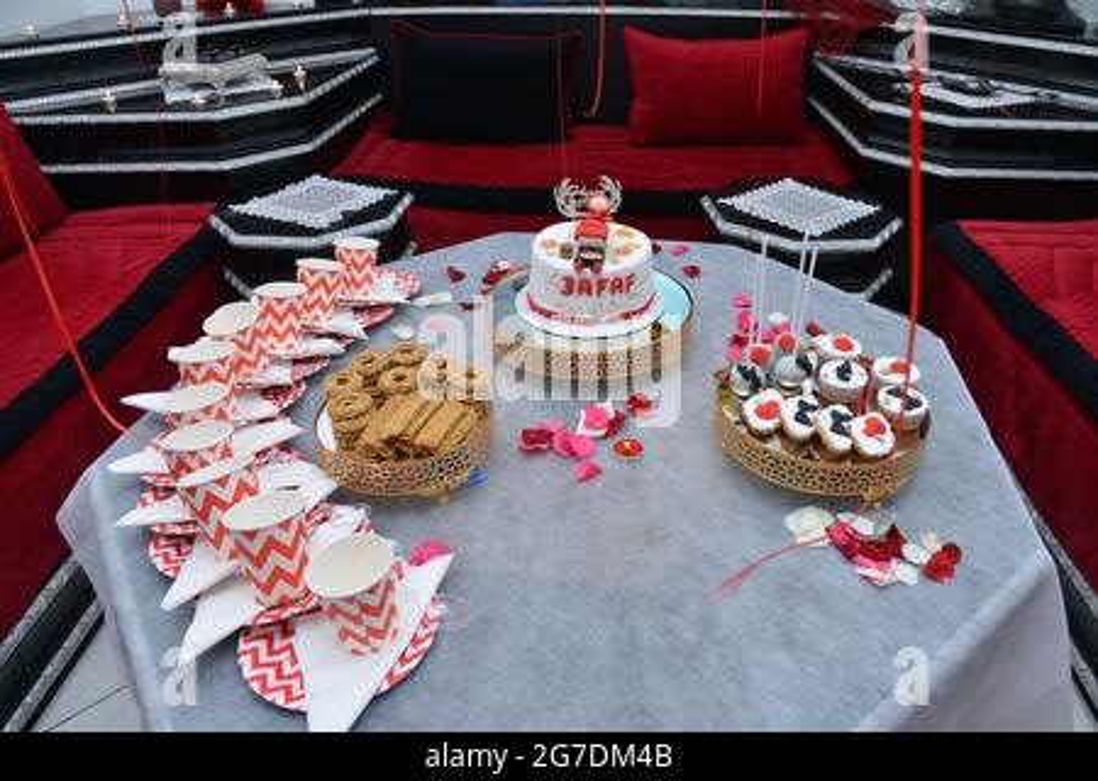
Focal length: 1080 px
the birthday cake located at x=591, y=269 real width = 0.23m.
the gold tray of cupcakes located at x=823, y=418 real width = 0.29m.
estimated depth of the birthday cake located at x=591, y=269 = 1.71m.
